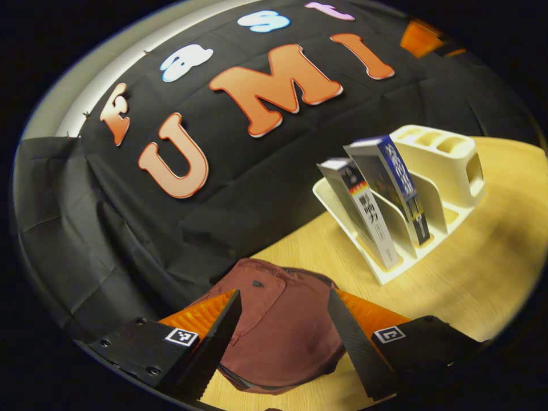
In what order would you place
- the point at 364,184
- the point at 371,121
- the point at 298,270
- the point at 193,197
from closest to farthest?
1. the point at 364,184
2. the point at 298,270
3. the point at 371,121
4. the point at 193,197

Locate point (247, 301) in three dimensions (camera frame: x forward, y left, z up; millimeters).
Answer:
(377, 65, -258)

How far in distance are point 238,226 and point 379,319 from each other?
0.668 meters

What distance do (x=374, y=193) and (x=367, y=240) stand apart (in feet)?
0.354

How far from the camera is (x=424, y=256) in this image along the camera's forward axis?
25.2cm

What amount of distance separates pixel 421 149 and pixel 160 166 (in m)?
0.849

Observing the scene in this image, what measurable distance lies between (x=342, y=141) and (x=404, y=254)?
45.6 cm

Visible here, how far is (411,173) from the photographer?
28.5 cm

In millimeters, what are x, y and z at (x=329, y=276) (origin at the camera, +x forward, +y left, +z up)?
(407, -136, -200)

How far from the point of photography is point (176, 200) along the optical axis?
0.664 metres

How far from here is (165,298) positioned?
1.895 ft

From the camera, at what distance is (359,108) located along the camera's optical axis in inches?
18.93

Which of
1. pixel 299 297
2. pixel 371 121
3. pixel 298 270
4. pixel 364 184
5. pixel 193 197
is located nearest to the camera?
pixel 364 184

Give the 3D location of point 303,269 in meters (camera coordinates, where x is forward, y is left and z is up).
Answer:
(0.389, -0.068, -0.166)

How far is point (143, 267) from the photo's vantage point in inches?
23.82

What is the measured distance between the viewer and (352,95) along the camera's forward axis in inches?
18.06

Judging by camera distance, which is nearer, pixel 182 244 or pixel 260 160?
pixel 260 160

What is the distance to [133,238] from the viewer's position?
2.073 ft

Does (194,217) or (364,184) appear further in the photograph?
(194,217)

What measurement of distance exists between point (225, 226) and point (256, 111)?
1.655ft

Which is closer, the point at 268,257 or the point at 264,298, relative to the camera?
the point at 264,298

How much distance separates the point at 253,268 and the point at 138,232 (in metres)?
0.599

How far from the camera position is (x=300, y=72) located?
0.449 metres
